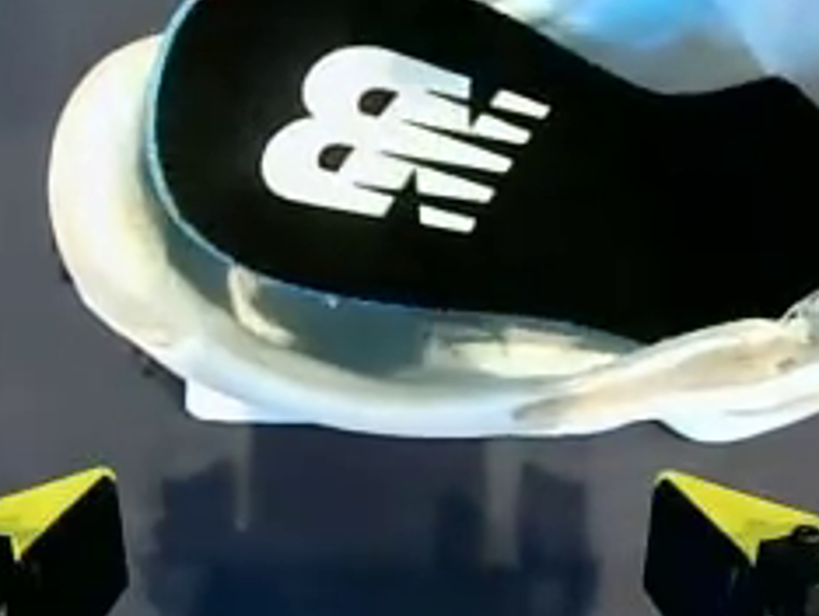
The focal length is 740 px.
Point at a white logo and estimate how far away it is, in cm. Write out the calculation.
Position in the image: (397, 145)
Endpoints: (378, 215), (428, 65)
Span in pixels = sqrt((428 - 378)**2 + (215 - 65)**2) = 158 px
Real span ~ 2.8 cm
Depth = focal length * real span / span in pixels = 740 * 2.8 / 158 = 13.1 cm
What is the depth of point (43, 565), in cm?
7.5
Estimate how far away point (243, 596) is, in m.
0.20
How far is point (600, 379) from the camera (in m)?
0.12
